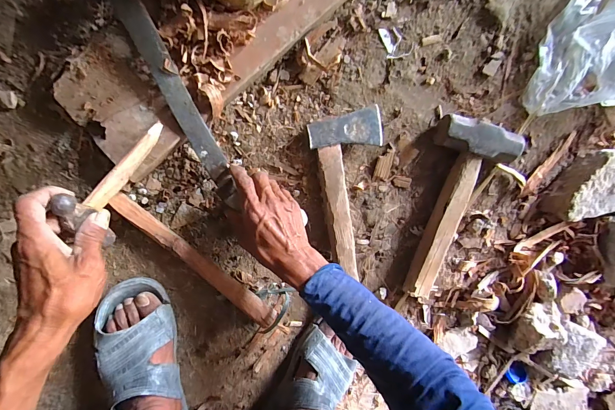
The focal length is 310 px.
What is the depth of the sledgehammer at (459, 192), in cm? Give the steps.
Edge pixels: (511, 131), (405, 293)
Physical span parallel to the image plane ≈ 29.3 cm
Apparent span = √((511 − 405)² + (293 − 131)²) = 194 px
Depth = focal length × physical span ÷ apparent span = 310 × 29.3 ÷ 194 = 46.8 cm
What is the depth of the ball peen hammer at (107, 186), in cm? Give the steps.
Edge pixels: (46, 208), (162, 125)
Physical span parallel to the image plane ≈ 16.3 cm
Apparent span = √((162 − 46)² + (208 − 125)²) = 143 px
Depth = focal length × physical span ÷ apparent span = 310 × 16.3 ÷ 143 = 35.3 cm
